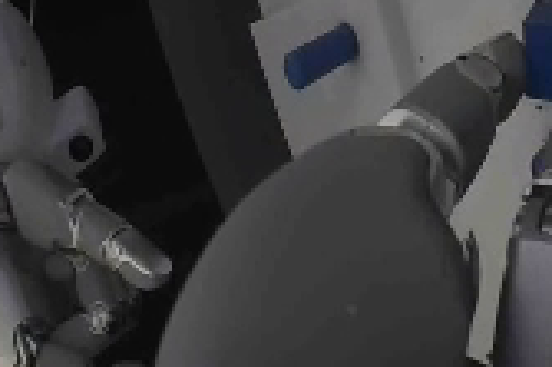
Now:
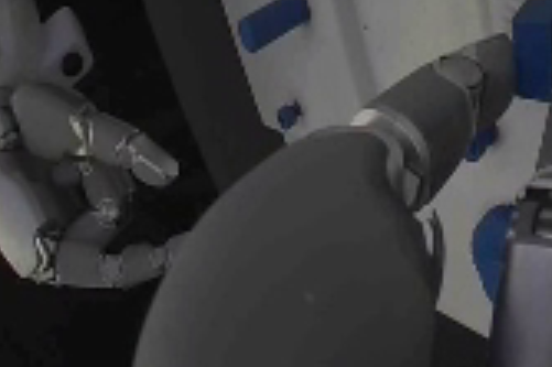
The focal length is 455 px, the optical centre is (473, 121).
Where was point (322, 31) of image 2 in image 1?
[372, 66]
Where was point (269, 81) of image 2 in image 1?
[309, 132]
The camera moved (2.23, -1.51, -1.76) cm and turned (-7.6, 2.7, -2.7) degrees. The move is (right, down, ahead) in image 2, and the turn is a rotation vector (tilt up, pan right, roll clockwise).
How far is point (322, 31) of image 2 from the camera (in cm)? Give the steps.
Match in image 1: (372, 66)
Lens distortion: too large to triangulate
Depth ≈ 23.9 cm
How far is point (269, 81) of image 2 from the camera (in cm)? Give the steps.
Match in image 1: (309, 132)
Lens distortion: too large to triangulate
Depth ≈ 30.9 cm
